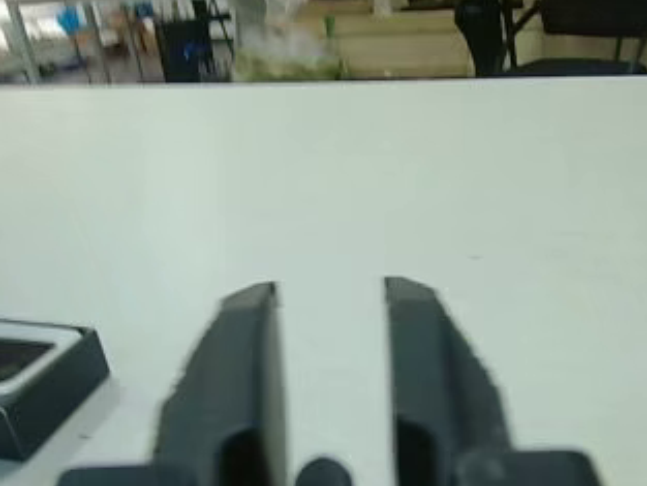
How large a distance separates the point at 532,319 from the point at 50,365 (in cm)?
18.1

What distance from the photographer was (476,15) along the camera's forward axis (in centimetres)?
247.2

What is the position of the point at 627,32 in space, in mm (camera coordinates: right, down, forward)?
(1106, -761, 2314)

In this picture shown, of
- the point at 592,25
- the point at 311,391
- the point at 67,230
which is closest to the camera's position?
the point at 311,391

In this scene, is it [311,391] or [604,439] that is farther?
[311,391]

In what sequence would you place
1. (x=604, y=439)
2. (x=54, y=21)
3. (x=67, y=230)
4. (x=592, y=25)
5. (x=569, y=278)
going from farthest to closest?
(x=54, y=21)
(x=592, y=25)
(x=67, y=230)
(x=569, y=278)
(x=604, y=439)

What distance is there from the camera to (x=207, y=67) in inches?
140.23

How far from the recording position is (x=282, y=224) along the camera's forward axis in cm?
36.5

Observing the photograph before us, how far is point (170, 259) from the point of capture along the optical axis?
0.331 meters

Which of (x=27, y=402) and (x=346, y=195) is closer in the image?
(x=27, y=402)

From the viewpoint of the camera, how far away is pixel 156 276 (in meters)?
0.315

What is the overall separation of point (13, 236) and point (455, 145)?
12.57 inches

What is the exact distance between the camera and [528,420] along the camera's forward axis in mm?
189

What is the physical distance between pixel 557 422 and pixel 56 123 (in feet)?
2.092

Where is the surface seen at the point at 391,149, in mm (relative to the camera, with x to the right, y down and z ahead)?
(53, -72, 490)

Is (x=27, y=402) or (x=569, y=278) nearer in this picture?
(x=27, y=402)

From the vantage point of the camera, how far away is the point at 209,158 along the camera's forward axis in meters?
0.510

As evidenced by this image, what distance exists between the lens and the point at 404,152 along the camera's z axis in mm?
487

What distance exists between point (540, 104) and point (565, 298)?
37.6 centimetres

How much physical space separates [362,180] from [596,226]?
15.8 centimetres

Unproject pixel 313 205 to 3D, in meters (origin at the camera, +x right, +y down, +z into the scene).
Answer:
(-0.006, -0.023, 0.389)

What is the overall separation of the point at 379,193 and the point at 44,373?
24.9cm

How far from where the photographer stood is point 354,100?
2.212 feet
